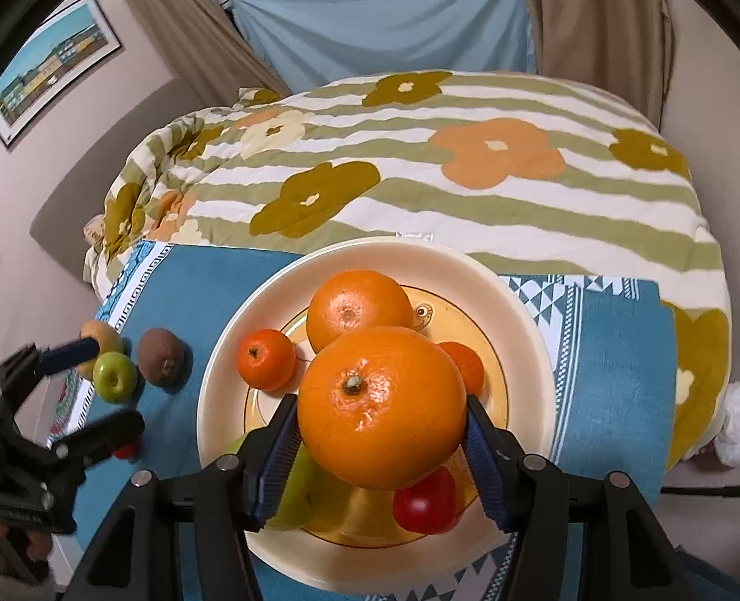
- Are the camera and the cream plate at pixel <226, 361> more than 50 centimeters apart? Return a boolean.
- False
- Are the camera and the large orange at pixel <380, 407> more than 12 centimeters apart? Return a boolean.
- False
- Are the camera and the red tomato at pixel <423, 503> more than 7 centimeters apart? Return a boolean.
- True
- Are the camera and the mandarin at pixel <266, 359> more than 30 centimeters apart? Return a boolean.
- False
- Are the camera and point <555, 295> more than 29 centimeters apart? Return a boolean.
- False
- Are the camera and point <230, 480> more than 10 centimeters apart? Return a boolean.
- False
